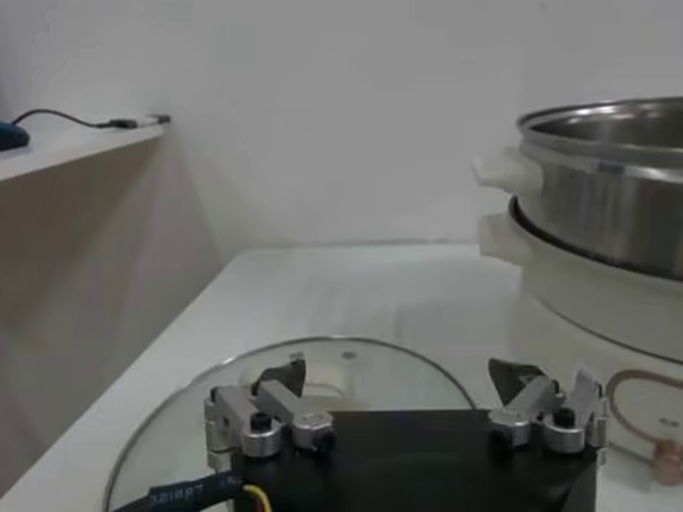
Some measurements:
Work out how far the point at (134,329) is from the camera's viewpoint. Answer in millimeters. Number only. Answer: 881
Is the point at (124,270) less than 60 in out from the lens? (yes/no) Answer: Yes
